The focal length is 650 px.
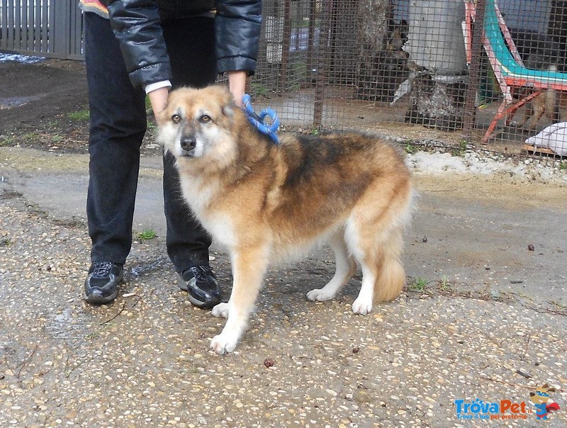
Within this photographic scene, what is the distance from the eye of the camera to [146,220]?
526 centimetres

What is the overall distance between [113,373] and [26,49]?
11512 mm

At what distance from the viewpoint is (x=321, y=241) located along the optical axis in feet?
12.7

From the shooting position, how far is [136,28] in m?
3.21

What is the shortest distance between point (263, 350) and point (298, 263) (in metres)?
1.33

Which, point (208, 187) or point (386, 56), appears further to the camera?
point (386, 56)

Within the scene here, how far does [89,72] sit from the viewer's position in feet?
12.0

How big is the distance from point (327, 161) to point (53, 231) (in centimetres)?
230

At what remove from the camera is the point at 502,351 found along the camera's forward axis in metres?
3.48

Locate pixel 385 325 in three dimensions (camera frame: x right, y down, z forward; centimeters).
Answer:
(58, 64, 373)

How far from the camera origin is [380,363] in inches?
130

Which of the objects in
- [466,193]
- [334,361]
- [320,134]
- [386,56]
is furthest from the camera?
[386,56]

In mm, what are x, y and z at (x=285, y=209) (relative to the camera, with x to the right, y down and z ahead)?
(10, -26, 3617)

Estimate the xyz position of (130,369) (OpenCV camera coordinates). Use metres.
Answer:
(-0.74, 0.75, 3.15)

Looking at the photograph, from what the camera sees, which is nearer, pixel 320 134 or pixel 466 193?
pixel 320 134

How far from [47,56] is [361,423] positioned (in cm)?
1186

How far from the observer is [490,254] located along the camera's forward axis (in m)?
4.93

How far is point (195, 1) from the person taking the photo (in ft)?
11.7

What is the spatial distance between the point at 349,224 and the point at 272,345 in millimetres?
872

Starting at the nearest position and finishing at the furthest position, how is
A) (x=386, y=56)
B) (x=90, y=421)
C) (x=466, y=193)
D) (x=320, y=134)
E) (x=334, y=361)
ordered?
(x=90, y=421), (x=334, y=361), (x=320, y=134), (x=466, y=193), (x=386, y=56)

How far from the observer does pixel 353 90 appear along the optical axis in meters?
8.71

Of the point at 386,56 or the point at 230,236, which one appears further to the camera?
the point at 386,56

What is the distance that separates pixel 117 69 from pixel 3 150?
4.16 m
